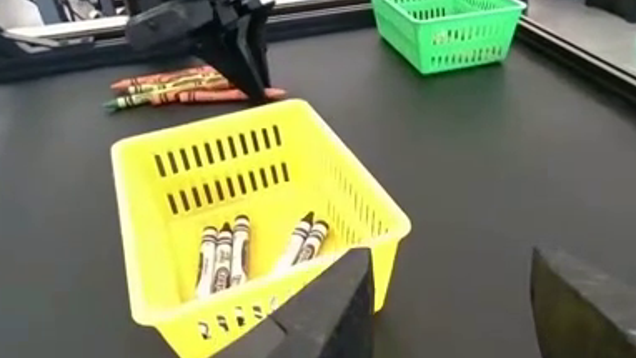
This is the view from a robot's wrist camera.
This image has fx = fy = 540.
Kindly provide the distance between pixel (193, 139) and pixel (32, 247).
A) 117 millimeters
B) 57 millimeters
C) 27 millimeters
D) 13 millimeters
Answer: A)
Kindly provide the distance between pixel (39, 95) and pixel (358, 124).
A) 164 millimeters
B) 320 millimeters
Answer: B)
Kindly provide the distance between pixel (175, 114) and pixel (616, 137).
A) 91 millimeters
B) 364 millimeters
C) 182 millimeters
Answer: B)
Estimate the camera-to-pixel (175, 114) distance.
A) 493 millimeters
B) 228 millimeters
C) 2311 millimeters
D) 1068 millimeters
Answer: A)
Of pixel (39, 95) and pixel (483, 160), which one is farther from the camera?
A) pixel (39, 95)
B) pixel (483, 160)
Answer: A)
